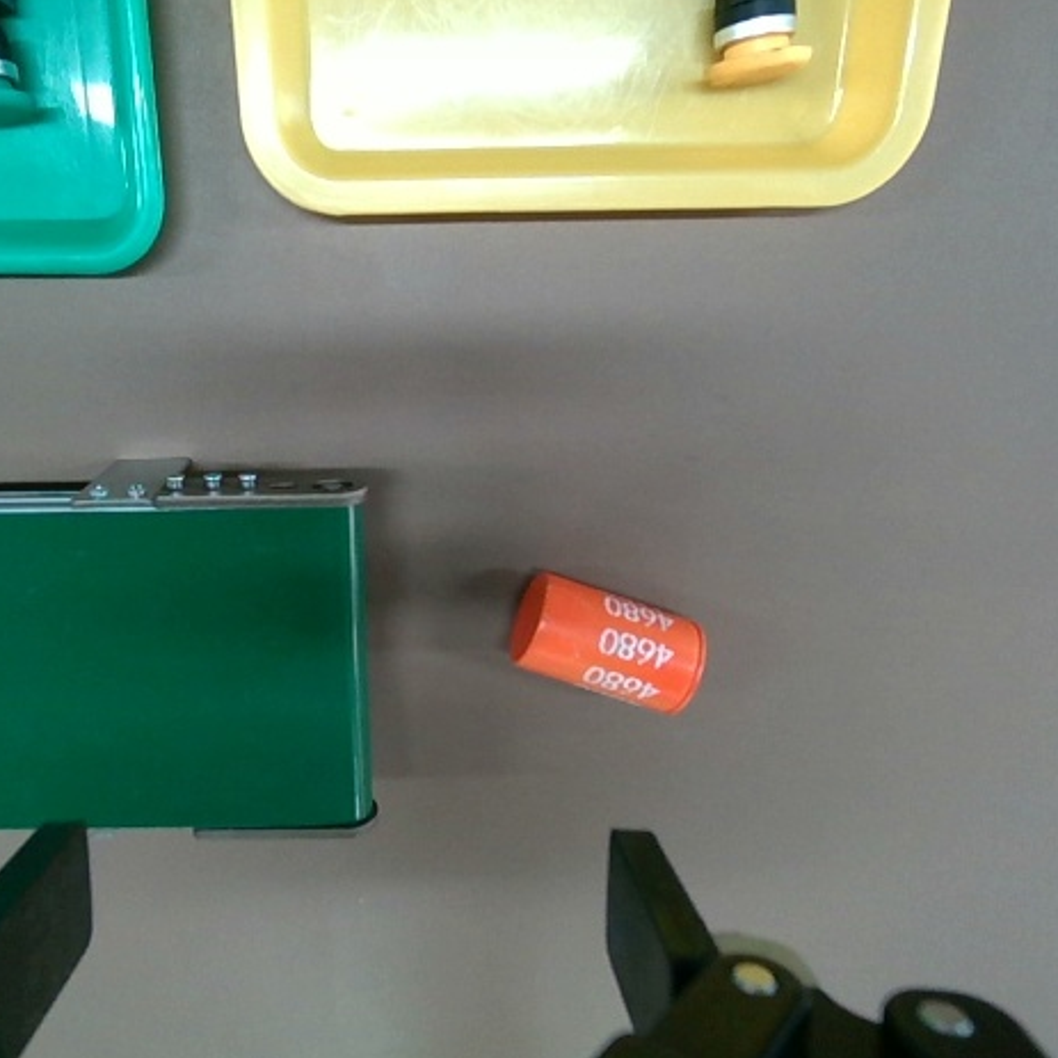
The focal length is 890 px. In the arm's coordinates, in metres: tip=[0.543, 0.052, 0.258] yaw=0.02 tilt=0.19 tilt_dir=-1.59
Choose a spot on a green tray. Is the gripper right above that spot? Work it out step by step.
Green tray: at (30, 656)
Going straight down, the gripper lands at: (388, 489)
Gap right in the image ≈ -0.149 m
Gap up in the image ≈ -0.052 m
Image right, in the arm's axes = (cos(yaw), sin(yaw)) = (cos(0.02), sin(0.02)) = (1.000, 0.020)
Image up, in the arm's axes = (-sin(yaw), cos(yaw)) = (-0.020, 1.000)
Move = gap right * image right + gap up * image up = -0.149 * (1.000, 0.020) + (-0.052) * (-0.020, 1.000) = (-0.148, -0.055) m
New position = tip + move = (0.543, 0.052) + (-0.148, -0.055) = (0.395, -0.003) m
Distance to move = sqrt((-0.148)^2 + (-0.055)^2) = 0.158 m
Lined up (within 0.02 m)? 0.158 >= 0.02, so no
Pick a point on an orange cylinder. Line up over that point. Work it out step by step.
Orange cylinder: at (579, 634)
Going straight down, the gripper lands at: (388, 489)
Gap right in the image ≈ 0.084 m
Gap up in the image ≈ -0.058 m
Image right, in the arm's axes = (cos(yaw), sin(yaw)) = (cos(0.02), sin(0.02)) = (1.000, 0.020)
Image up, in the arm's axes = (-sin(yaw), cos(yaw)) = (-0.020, 1.000)
Move = gap right * image right + gap up * image up = 0.084 * (1.000, 0.020) + (-0.058) * (-0.020, 1.000) = (0.085, -0.056) m
New position = tip + move = (0.543, 0.052) + (0.085, -0.056) = (0.628, -0.004) m
Distance to move = sqrt(0.085^2 + (-0.056)^2) = 0.102 m
Lined up before moving (within 0.02 m)? 0.102 >= 0.02, so no
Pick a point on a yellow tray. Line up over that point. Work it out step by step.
Yellow tray: at (396, 92)
Going straight down, the gripper lands at: (388, 489)
Gap right in the image ≈ 0.006 m
Gap up in the image ≈ 0.168 m
Image right, in the arm's axes = (cos(yaw), sin(yaw)) = (cos(0.02), sin(0.02)) = (1.000, 0.020)
Image up, in the arm's axes = (-sin(yaw), cos(yaw)) = (-0.020, 1.000)
Move = gap right * image right + gap up * image up = 0.006 * (1.000, 0.020) + 0.168 * (-0.020, 1.000) = (0.003, 0.168) m
New position = tip + move = (0.543, 0.052) + (0.003, 0.168) = (0.546, 0.220) m
Distance to move = sqrt(0.003^2 + 0.168^2) = 0.168 m
Lined up before moving (within 0.02 m)? 0.168 >= 0.02, so no
